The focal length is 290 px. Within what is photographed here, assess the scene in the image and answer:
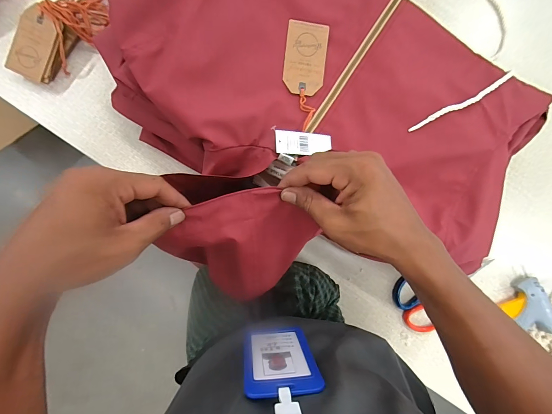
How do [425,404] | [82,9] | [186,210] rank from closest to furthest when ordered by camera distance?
1. [186,210]
2. [425,404]
3. [82,9]

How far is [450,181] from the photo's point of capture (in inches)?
15.94

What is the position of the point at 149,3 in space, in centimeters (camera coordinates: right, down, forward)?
(-16.1, -26.1, 36.9)

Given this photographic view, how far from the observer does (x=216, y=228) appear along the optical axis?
0.882 feet

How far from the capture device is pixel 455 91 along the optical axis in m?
0.409

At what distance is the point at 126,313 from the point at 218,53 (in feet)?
3.728

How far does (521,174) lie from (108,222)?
680mm

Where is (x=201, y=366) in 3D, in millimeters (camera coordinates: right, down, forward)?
(-89, 191, 344)

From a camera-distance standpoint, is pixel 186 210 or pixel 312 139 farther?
pixel 312 139

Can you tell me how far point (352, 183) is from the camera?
22.5 cm

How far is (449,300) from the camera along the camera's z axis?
0.750ft

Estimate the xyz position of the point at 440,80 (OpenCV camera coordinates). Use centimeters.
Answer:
(23.3, -18.0, 41.0)

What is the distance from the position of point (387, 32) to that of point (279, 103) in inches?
7.33

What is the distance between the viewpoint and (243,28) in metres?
0.385

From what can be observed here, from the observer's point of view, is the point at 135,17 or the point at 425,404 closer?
the point at 425,404

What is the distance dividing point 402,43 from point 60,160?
1410mm

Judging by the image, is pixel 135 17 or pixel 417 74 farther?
pixel 417 74

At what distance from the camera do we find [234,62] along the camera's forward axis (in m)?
0.383

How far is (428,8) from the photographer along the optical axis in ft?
1.804

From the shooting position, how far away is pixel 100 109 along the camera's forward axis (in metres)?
0.477

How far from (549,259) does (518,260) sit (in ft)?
0.193

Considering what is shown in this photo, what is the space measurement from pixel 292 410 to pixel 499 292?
51.2 cm

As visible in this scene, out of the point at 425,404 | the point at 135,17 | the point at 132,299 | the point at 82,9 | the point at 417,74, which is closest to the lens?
the point at 425,404
